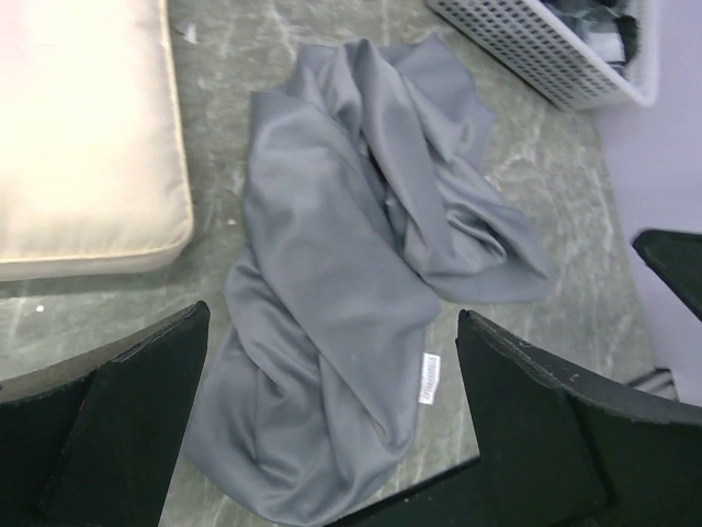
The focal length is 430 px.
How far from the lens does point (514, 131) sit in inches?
21.83

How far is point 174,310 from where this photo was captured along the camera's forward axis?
31.6 centimetres

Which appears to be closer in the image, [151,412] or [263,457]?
[151,412]

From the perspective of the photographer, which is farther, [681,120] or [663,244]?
[681,120]

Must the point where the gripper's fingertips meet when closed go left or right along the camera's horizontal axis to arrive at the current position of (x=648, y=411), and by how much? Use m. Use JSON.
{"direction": "right", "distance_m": 0.052}

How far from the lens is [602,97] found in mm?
541

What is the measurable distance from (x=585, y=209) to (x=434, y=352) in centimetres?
35.0

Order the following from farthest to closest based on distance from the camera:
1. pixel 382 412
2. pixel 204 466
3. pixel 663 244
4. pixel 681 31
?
pixel 681 31
pixel 382 412
pixel 204 466
pixel 663 244

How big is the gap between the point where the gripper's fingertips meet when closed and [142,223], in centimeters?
15.4

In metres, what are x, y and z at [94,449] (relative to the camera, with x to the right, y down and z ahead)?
(-0.051, 0.036, 0.084)

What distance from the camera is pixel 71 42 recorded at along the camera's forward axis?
0.231 m

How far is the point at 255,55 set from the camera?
384 mm

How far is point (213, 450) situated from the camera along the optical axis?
307mm

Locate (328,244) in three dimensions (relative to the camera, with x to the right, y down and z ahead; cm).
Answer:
(-1.7, -1.8, 34.9)

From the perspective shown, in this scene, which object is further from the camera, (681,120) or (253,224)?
(681,120)

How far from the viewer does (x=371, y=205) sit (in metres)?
0.379

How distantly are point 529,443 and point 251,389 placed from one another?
0.274 meters

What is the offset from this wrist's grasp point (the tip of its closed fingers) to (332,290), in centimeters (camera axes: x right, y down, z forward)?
(-0.8, 0.2, 20.0)

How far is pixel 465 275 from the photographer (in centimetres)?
43.1

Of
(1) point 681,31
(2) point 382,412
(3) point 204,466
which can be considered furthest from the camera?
(1) point 681,31

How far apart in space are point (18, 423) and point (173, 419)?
6.0cm

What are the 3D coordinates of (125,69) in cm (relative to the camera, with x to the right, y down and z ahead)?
(-13.0, -11.4, 24.6)

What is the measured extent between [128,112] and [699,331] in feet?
2.438

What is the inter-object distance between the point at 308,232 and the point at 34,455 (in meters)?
0.280

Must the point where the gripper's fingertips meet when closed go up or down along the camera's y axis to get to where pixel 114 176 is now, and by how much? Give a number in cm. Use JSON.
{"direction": "up", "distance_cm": 6.7}

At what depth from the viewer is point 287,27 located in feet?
1.334

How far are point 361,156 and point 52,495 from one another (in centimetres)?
33.1
